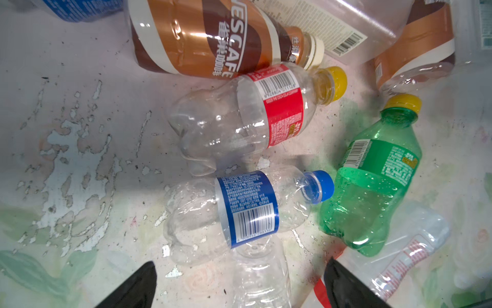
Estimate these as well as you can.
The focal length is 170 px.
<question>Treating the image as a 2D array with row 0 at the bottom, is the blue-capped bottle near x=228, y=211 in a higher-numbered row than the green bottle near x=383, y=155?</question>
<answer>No</answer>
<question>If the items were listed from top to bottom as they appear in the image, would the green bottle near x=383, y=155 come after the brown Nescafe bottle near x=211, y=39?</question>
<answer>Yes</answer>
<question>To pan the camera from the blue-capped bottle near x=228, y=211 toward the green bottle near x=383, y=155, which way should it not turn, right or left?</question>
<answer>Left</answer>
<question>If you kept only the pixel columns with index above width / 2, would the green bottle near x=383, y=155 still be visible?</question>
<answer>Yes</answer>
